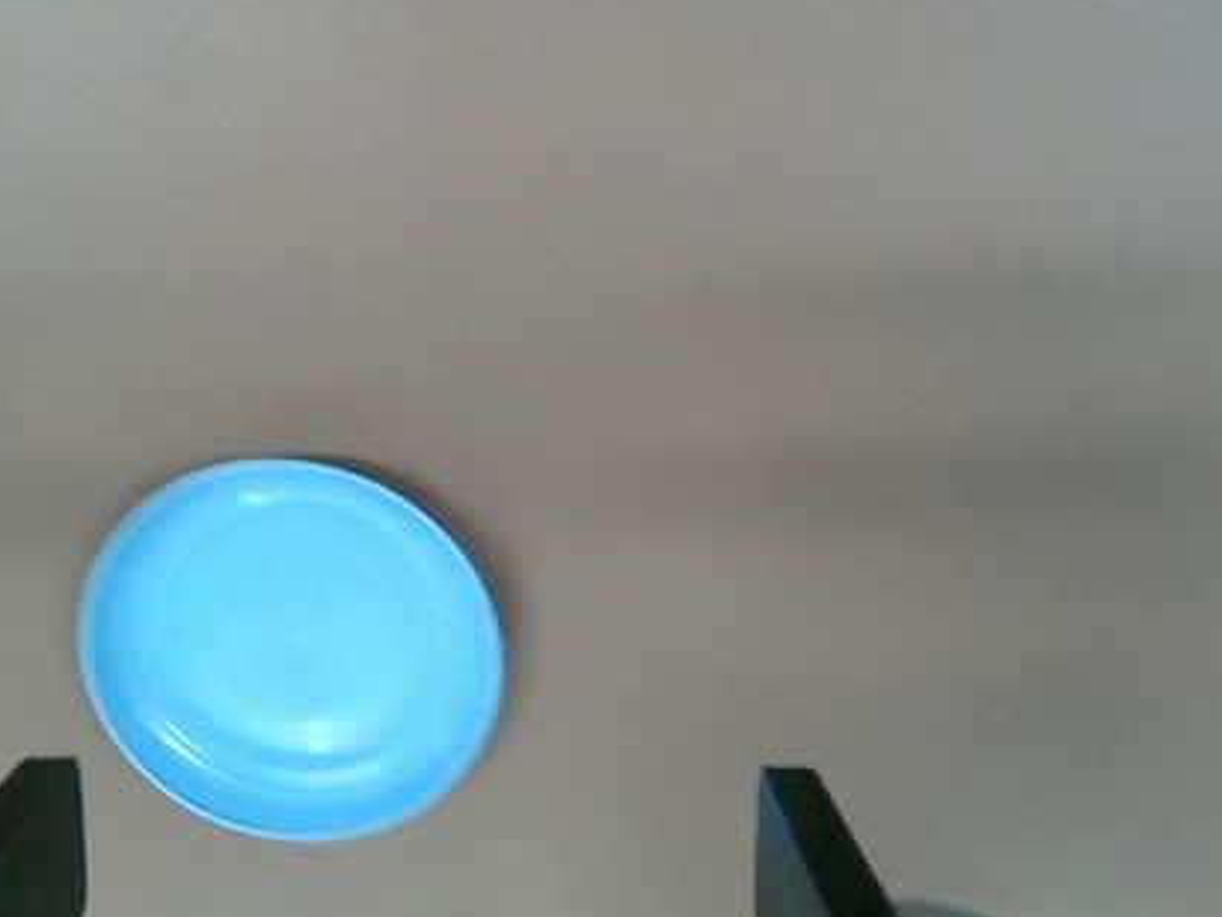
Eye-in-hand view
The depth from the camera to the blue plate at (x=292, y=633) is 21.8 in.
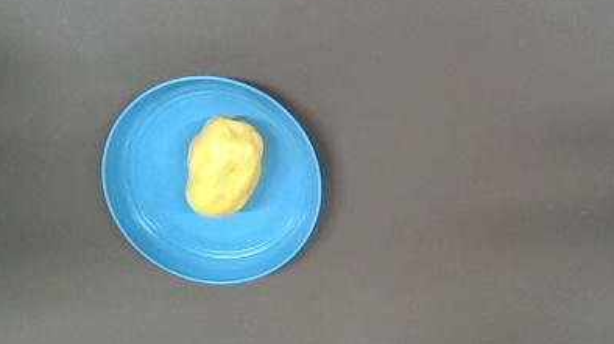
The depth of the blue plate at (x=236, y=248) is 22.6 in.
